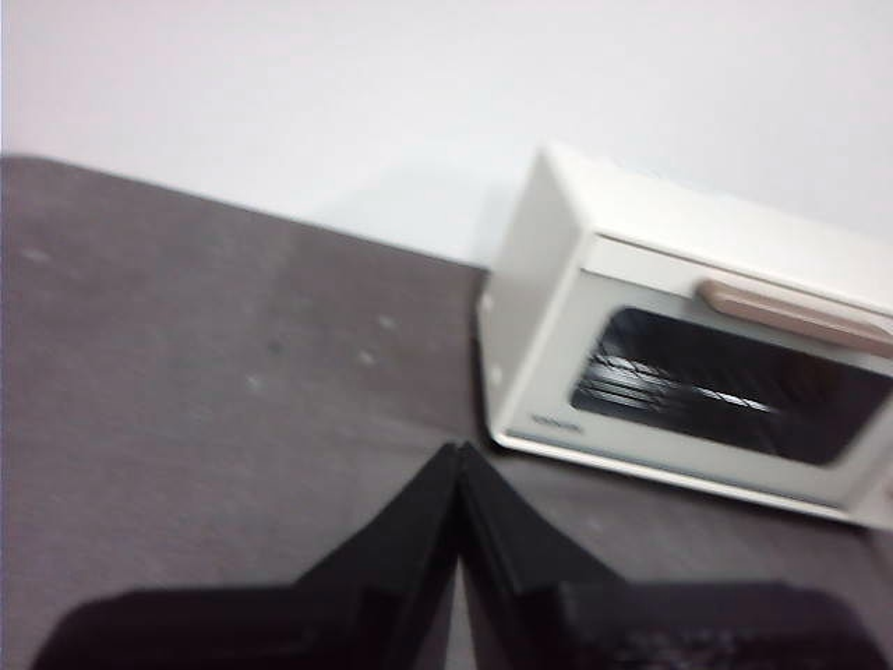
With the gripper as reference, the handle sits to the right.
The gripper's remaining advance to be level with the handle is 25.1 cm.
